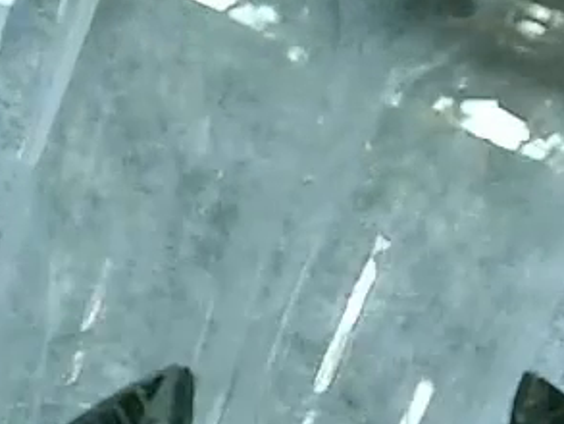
(1) Please report the distance between the lens and the surface at (441,301). Answer in inches. A rough figure will do.
Solution: Roughly 6 in.
(2) How far is the surface at (441,301) from the surface at (108,419)? Answer in inches. A rough figure will do.
Solution: Around 3 in, point to point.
(3) What's the range from the camera to the surface at (122,384)? Answer in inches. A rough figure will do.
Solution: Somewhere near 7 in.
